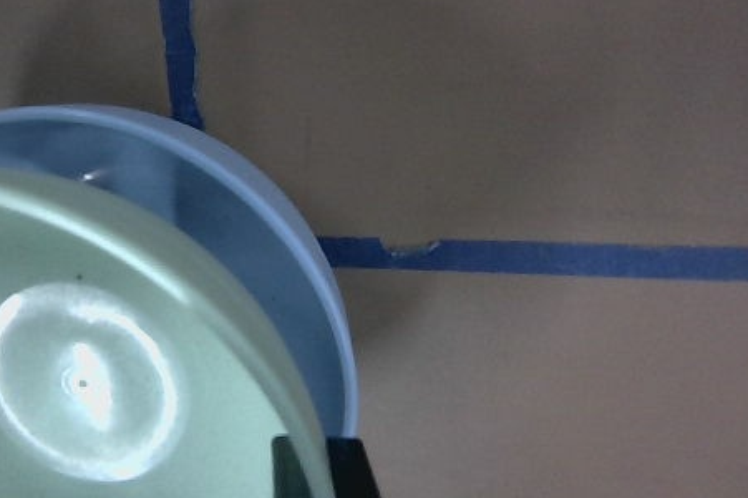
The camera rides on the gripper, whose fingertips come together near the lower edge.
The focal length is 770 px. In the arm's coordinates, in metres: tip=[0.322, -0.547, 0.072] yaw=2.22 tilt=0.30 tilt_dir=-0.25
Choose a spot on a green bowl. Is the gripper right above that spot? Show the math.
Green bowl: pixel (2, 385)
Spot straight below the gripper: (361, 325)
Gap right in the image: about -0.084 m
Gap up in the image: about 0.003 m
Image right, in the arm's axes = (cos(yaw), sin(yaw)) = (cos(2.22), sin(2.22)) = (-0.605, 0.797)
Image up, in the arm's axes = (-sin(yaw), cos(yaw)) = (-0.797, -0.605)
Move = gap right * image right + gap up * image up = -0.084 * (-0.605, 0.797) + 0.003 * (-0.797, -0.605) = (0.048, -0.069) m
Target = tip + move = (0.322, -0.547) + (0.048, -0.069) = (0.370, -0.616) m
Length of the move = sqrt(0.048^2 + (-0.069)^2) = 0.084 m
Lined up (within 0.02 m)? 0.084 >= 0.02, so no
